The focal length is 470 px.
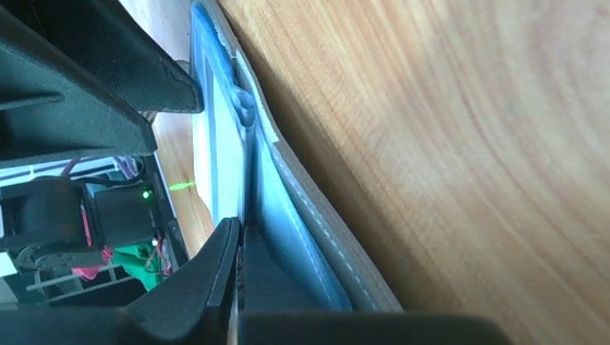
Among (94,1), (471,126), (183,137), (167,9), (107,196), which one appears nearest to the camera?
(471,126)

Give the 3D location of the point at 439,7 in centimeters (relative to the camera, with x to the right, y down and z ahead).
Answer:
(1.8, -2.3, 6.7)

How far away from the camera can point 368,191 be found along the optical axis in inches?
3.77

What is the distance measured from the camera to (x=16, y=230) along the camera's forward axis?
1.292ft

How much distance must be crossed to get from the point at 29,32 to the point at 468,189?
153 millimetres

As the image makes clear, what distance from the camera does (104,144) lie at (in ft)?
0.533

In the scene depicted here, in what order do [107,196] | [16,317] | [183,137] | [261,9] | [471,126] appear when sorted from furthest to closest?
1. [107,196]
2. [183,137]
3. [261,9]
4. [471,126]
5. [16,317]

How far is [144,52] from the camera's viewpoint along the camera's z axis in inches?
7.30

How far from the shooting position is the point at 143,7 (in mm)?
324

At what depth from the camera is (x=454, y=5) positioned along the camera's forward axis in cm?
6.4

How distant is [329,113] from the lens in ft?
0.340

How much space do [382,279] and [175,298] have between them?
4.0 centimetres

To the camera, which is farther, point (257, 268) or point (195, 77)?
point (195, 77)

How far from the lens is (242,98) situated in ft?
0.430

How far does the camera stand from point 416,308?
0.295 ft

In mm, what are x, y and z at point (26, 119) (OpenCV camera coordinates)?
(-106, -20, 168)

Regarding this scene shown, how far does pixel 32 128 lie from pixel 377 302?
0.149m

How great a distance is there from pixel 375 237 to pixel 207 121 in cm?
10.9

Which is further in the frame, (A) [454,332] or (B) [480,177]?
(B) [480,177]

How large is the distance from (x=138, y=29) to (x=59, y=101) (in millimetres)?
47

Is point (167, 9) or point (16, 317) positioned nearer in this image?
point (16, 317)

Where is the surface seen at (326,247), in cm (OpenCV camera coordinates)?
(0.4, 1.6, 10.2)

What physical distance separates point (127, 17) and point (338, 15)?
127 mm
